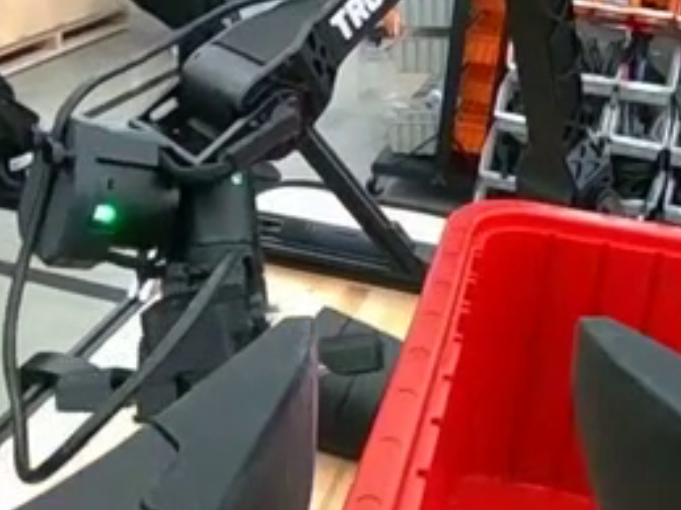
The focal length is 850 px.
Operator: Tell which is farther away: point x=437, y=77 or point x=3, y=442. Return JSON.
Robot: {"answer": "point x=437, y=77"}
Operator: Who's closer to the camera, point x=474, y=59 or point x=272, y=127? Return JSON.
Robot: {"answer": "point x=272, y=127"}
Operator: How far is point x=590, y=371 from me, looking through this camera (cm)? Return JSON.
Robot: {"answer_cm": 9.9}
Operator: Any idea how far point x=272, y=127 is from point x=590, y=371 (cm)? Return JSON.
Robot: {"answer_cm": 39.7}
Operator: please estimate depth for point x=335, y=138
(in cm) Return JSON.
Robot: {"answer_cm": 331.0}
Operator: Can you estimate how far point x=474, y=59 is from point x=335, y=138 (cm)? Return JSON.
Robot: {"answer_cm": 83.4}
